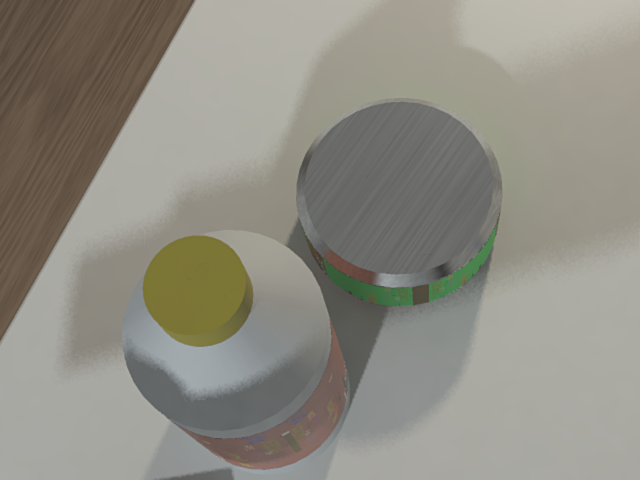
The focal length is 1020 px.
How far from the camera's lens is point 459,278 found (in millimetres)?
417

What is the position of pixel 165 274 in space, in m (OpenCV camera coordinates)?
(-0.044, 0.010, 0.292)

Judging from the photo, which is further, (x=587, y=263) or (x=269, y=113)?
(x=269, y=113)

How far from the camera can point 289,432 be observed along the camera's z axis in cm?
35.0

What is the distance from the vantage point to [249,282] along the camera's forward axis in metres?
0.30

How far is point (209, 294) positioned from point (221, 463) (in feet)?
0.49

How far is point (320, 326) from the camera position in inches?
12.83

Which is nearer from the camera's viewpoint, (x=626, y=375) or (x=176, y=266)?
(x=176, y=266)

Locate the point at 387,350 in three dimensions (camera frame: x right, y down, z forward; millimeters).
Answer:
(28, 46, 428)

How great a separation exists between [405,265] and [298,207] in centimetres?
5.2

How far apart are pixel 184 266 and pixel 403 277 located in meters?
0.13

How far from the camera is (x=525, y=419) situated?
1.352ft

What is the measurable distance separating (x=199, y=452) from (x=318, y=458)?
0.05m

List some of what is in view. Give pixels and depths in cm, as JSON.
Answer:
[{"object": "can", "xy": [399, 201], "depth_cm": 41.3}]

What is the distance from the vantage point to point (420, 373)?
16.66 inches

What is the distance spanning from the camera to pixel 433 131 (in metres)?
0.42

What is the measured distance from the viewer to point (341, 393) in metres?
0.39

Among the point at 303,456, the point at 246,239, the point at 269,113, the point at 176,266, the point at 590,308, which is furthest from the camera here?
the point at 269,113
